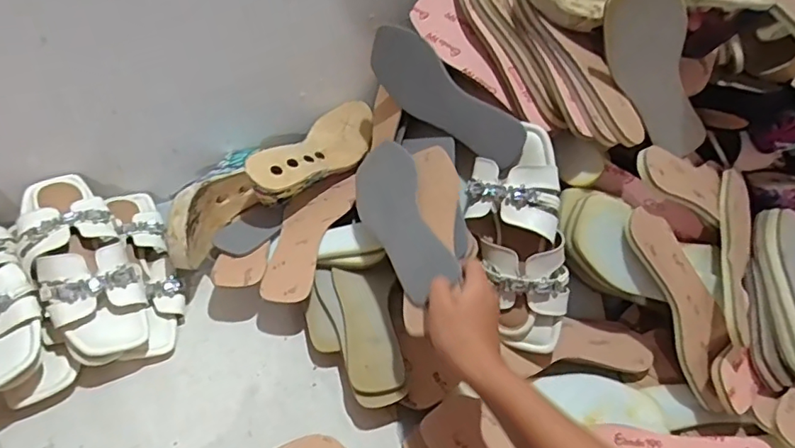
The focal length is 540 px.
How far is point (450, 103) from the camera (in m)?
0.629
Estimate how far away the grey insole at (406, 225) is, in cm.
58.2
